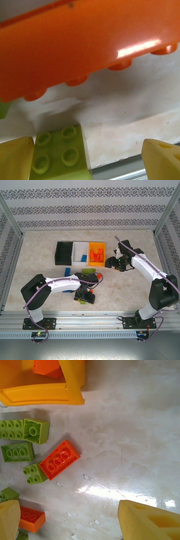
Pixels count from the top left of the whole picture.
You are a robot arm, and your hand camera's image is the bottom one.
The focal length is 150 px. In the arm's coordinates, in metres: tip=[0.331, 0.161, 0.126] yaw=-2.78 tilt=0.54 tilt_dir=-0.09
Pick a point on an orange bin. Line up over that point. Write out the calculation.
Orange bin: at (42, 393)
Going straight down, the gripper lands at: (110, 461)
Offset right in the image ≈ -0.074 m
Offset up in the image ≈ 0.084 m
Image right, in the arm's axes = (cos(yaw), sin(yaw)) = (cos(-2.78), sin(-2.78)) = (-0.935, -0.354)
Image up, in the arm's axes = (-sin(yaw), cos(yaw)) = (0.354, -0.935)
Move = offset right × image right + offset up × image up = -0.074 × (-0.935, -0.354) + 0.084 × (0.354, -0.935) = (0.099, -0.052) m
Goal = tip + move = (0.331, 0.161) + (0.099, -0.052) = (0.430, 0.109) m
Length of the move = √(0.099² + (-0.052)²) = 0.112 m
Lined up before moving (within 0.02 m)? 0.112 ≥ 0.02, so no
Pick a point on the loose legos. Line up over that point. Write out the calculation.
Loose legos: at (17, 452)
Going straight down, the gripper lands at: (110, 461)
Offset right in the image ≈ -0.159 m
Offset up in the image ≈ -0.002 m
Image right, in the arm's axes = (cos(yaw), sin(yaw)) = (cos(-2.78), sin(-2.78)) = (-0.935, -0.354)
Image up, in the arm's axes = (-sin(yaw), cos(yaw)) = (0.354, -0.935)
Move = offset right × image right + offset up × image up = -0.159 × (-0.935, -0.354) + (-0.002) × (0.354, -0.935) = (0.148, 0.058) m
Goal = tip + move = (0.331, 0.161) + (0.148, 0.058) = (0.479, 0.219) m
Length of the move = √(0.148² + 0.058²) = 0.159 m
Lined up before moving (within 0.02 m)? 0.159 ≥ 0.02, so no
